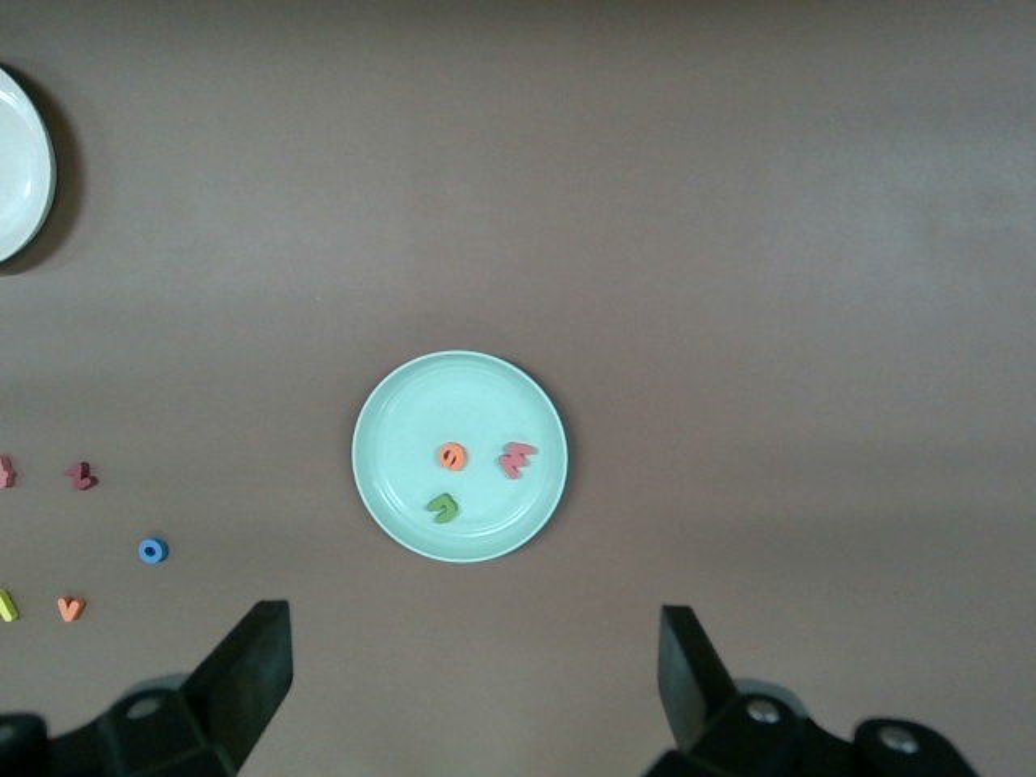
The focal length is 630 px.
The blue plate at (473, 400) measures 0.20 m across.
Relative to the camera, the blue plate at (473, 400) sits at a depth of 0.58 m.
